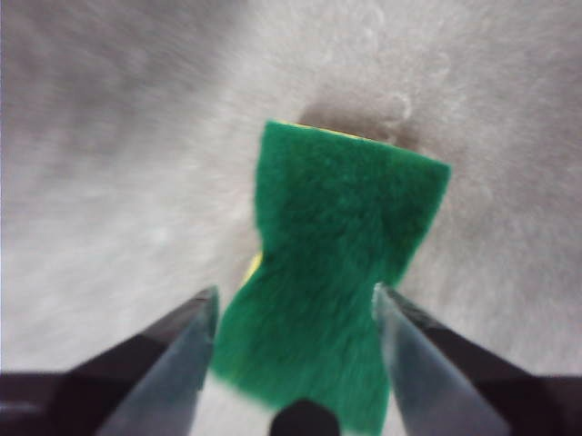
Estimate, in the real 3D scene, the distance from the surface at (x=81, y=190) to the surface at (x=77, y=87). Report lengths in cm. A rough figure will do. 5
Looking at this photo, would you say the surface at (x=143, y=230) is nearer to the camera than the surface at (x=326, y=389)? no
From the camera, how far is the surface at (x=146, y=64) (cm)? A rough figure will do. 19
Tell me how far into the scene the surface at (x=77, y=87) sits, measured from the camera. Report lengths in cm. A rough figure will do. 19
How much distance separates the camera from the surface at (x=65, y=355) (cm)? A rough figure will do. 20
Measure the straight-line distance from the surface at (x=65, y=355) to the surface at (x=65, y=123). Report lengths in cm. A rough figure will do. 11
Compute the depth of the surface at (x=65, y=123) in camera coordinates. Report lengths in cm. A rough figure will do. 20
